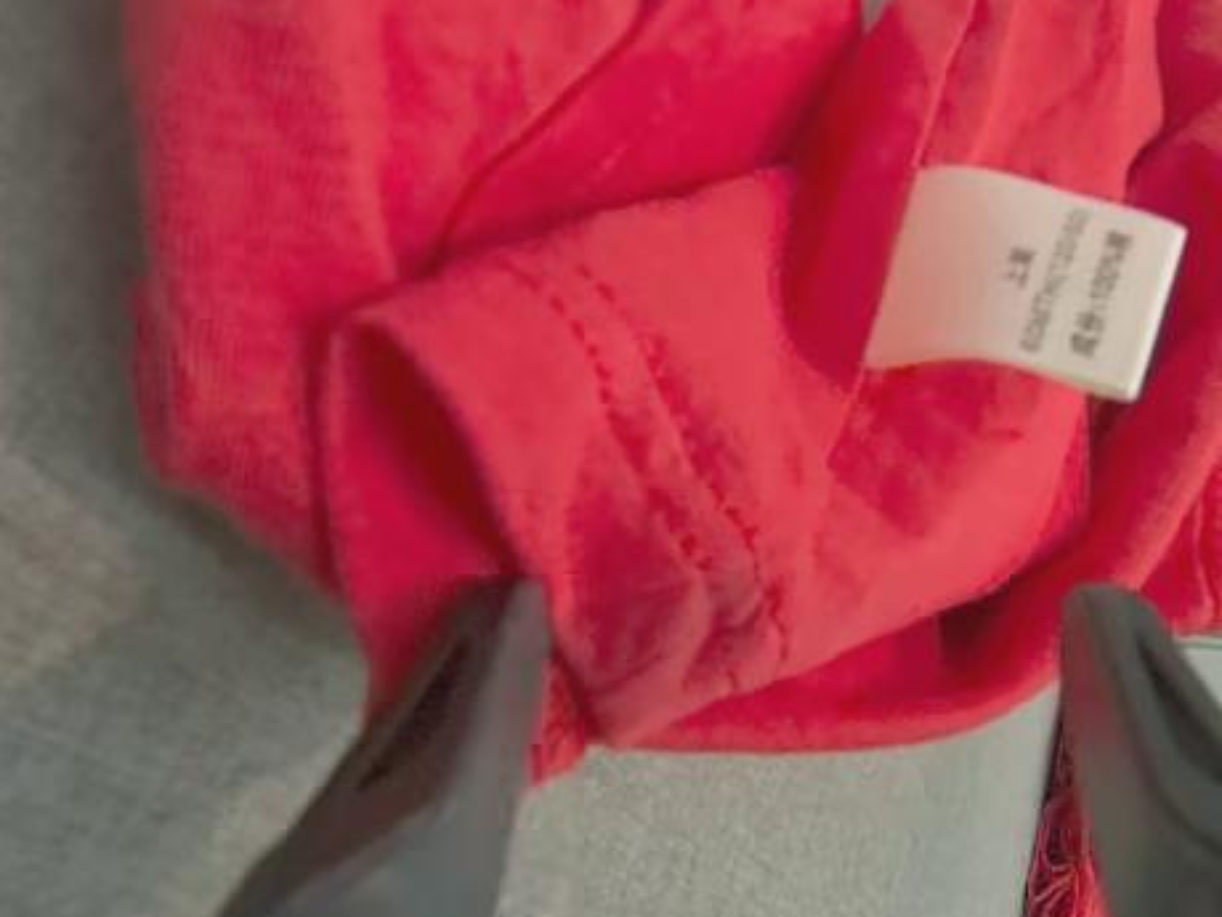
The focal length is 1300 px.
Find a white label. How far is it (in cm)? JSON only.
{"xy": [1024, 280], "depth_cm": 12.8}
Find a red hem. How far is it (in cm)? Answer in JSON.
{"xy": [649, 519], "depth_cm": 10.3}
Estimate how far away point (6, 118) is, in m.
0.081
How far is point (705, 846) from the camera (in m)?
0.206
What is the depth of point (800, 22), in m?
0.131
